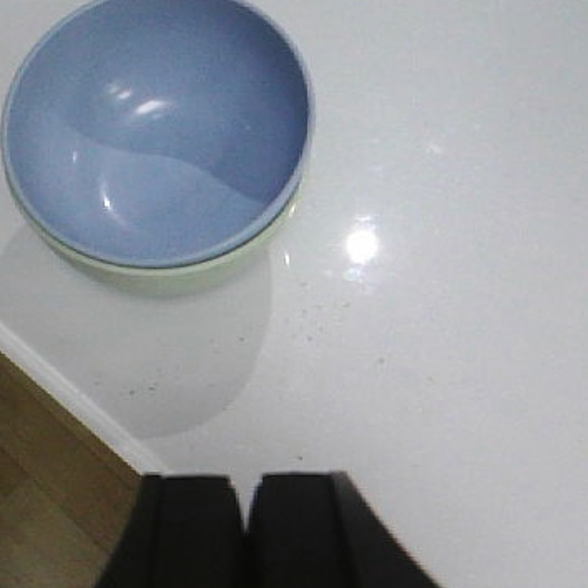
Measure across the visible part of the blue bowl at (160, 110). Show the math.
Real size: about 13.3 cm
Edges: (2, 127), (311, 127)
Apparent size = 311 - 2 = 309 px
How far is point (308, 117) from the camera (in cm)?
34.5
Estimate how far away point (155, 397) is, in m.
0.369
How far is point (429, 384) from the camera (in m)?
0.375
